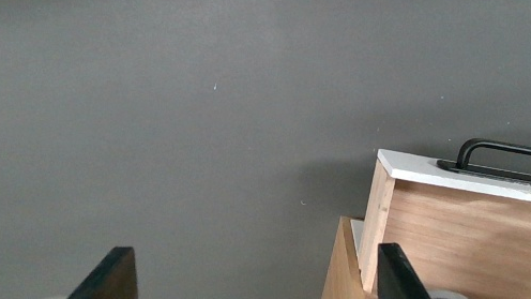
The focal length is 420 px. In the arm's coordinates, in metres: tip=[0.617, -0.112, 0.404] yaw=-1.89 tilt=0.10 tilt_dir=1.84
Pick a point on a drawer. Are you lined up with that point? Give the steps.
Drawer: at (496, 223)
Going straight down, the gripper lands at: (302, 118)
Offset right in the picture ≈ 0.214 m
Offset up in the picture ≈ -0.101 m
Picture right, in the arm's axes = (cos(yaw), sin(yaw)) = (cos(-1.89), sin(-1.89)) = (-0.314, -0.949)
Picture up, in the arm's axes = (-sin(yaw), cos(yaw)) = (0.949, -0.314)
Move = offset right * picture right + offset up * picture up = 0.214 * (-0.314, -0.949) + (-0.101) * (0.949, -0.314) = (-0.163, -0.171) m
New position = tip + move = (0.617, -0.112) + (-0.163, -0.171) = (0.454, -0.283) m
Distance to move = sqrt((-0.163)^2 + (-0.171)^2) = 0.236 m
Lined up (within 0.02 m)? 0.236 >= 0.02, so no
